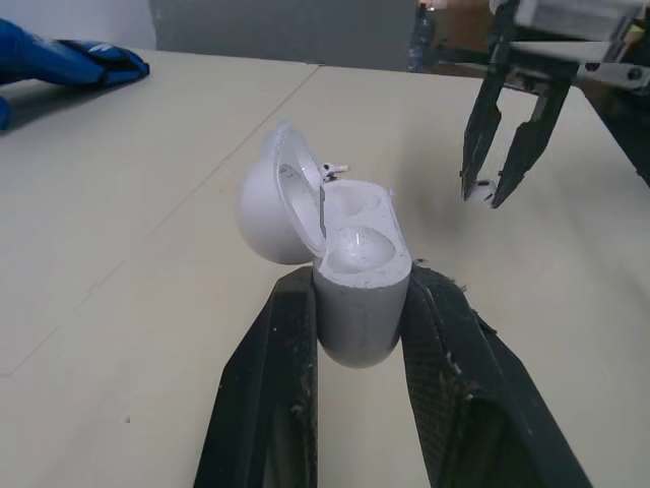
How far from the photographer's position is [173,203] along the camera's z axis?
0.343 meters

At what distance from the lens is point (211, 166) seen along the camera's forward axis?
394 mm

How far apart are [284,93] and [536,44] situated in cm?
42.8

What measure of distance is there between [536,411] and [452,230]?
0.266 meters

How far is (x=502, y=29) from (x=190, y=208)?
0.256 m

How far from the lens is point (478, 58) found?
0.230 meters

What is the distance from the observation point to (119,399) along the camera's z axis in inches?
8.04

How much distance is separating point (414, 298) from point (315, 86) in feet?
1.879

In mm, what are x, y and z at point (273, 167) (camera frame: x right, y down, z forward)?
(-12, -17, 89)

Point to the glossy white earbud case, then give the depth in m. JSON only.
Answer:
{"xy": [355, 264], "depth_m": 0.081}

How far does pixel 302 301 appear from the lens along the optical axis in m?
0.075

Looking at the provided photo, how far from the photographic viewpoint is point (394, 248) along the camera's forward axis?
85 mm

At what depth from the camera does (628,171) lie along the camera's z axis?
0.396m

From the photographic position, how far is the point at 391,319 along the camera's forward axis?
8.3 cm

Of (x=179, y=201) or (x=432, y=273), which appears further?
(x=179, y=201)

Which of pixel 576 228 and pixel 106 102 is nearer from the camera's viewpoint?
pixel 576 228

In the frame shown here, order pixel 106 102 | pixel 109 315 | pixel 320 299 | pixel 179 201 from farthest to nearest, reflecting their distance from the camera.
pixel 106 102 → pixel 179 201 → pixel 109 315 → pixel 320 299

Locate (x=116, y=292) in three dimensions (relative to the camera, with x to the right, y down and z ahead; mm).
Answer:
(-138, 32, 262)
